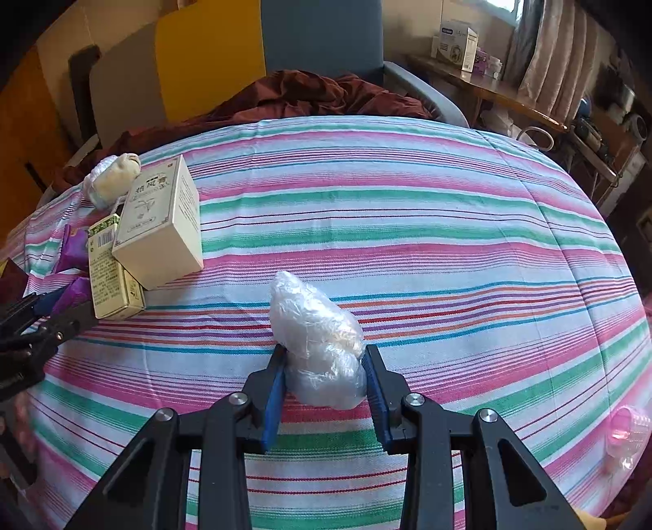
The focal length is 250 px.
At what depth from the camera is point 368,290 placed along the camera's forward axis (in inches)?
6.19

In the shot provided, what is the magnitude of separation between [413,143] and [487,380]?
0.261 m

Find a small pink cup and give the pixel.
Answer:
(626, 431)

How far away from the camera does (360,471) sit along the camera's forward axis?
10.2 cm

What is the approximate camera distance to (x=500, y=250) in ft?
0.566

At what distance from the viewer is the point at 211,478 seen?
4.2 cm

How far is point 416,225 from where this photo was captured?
0.184 metres

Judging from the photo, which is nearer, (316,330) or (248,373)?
(316,330)

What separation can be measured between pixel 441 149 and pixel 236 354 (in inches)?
11.93

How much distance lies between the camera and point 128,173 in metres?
0.208

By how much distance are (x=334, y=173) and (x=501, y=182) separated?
0.647ft

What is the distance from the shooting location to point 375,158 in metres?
0.231

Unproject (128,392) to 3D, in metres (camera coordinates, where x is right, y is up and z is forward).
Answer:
(-0.132, -0.073, 0.119)

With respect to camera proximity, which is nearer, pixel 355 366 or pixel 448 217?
pixel 355 366

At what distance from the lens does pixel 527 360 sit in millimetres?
125

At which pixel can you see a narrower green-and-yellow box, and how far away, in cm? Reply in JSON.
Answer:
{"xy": [108, 273], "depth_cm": 12.2}

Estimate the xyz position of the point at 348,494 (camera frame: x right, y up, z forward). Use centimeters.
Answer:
(1.2, -10.7, 9.5)

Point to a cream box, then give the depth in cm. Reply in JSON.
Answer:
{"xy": [163, 228], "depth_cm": 12.6}

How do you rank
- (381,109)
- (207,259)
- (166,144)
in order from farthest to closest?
(381,109) > (166,144) > (207,259)

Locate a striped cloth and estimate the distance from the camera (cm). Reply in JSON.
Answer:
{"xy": [408, 211], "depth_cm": 19.2}

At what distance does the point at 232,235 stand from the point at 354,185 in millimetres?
113
